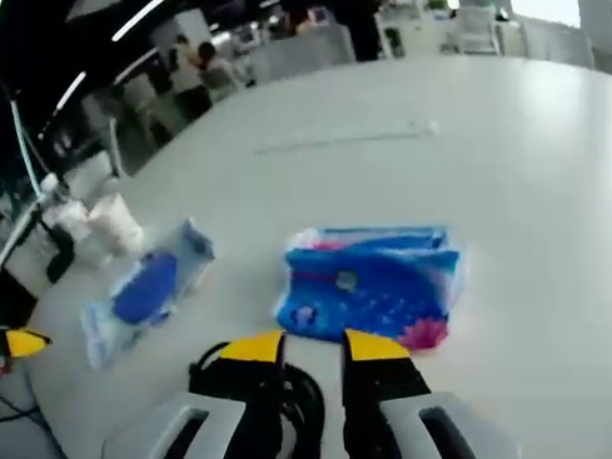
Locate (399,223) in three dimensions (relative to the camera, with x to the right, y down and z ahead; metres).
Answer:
(0.089, -0.005, 0.242)

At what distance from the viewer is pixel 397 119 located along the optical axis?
1.295 ft

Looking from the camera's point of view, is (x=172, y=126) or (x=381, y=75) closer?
(x=381, y=75)

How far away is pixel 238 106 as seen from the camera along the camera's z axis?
0.775 m

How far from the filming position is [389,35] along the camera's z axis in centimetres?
219.0

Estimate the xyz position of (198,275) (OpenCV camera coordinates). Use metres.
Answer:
(-0.108, 0.048, 0.251)

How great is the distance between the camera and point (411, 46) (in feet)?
7.262

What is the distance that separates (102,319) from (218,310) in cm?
17.6

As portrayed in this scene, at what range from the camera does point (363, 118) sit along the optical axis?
0.431 meters

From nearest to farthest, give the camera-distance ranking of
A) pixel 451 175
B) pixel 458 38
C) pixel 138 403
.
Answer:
1. pixel 138 403
2. pixel 451 175
3. pixel 458 38

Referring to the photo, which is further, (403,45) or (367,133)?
(403,45)

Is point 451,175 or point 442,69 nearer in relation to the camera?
point 451,175

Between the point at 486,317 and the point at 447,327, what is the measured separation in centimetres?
3.7

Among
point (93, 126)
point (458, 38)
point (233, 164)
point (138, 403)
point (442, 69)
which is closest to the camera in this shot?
point (138, 403)

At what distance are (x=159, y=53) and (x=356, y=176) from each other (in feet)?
14.205

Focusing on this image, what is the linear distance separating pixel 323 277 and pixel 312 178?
170 millimetres

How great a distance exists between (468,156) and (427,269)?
0.649 ft

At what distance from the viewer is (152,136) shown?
11.559ft

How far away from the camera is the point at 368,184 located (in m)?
0.297

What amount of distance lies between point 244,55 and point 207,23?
89.4cm

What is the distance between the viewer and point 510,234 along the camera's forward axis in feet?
0.617

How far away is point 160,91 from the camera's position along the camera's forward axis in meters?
3.089

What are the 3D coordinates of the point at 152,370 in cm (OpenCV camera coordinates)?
(-14.5, 13.7, 19.6)
